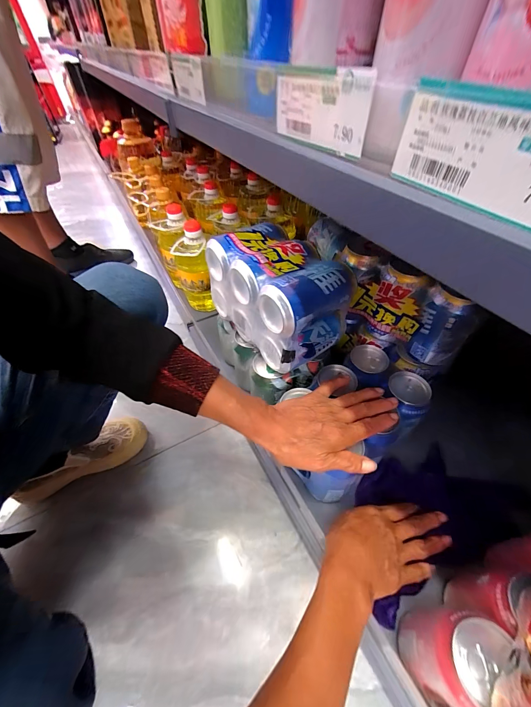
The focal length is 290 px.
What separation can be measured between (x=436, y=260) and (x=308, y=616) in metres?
0.288

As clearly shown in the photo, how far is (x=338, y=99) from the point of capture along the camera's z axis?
0.554ft

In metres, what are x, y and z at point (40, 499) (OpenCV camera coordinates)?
(-0.411, 0.266, 0.522)

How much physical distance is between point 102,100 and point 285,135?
63.21 inches

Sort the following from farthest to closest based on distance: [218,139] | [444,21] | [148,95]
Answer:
1. [148,95]
2. [218,139]
3. [444,21]

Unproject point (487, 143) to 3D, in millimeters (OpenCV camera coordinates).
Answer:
(91, -86, 116)

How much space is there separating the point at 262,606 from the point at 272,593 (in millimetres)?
21

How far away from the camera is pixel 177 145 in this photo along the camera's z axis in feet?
3.207

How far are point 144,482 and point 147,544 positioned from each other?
103mm

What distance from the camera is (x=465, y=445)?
437mm

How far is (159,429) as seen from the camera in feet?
2.017

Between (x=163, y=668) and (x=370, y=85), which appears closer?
(x=370, y=85)

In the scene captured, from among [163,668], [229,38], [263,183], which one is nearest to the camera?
[229,38]

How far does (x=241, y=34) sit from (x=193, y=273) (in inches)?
13.58

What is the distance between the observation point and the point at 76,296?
0.263 metres

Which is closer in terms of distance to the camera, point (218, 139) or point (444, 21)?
point (444, 21)

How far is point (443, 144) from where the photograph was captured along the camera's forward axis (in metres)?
0.131

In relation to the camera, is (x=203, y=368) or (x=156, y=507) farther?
(x=156, y=507)

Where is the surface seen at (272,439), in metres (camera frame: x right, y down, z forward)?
(0.007, 0.091, 0.303)

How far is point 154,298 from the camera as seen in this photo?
0.370 m

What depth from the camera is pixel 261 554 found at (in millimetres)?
467

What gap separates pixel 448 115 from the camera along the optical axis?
0.411 ft

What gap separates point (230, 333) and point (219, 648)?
0.448m
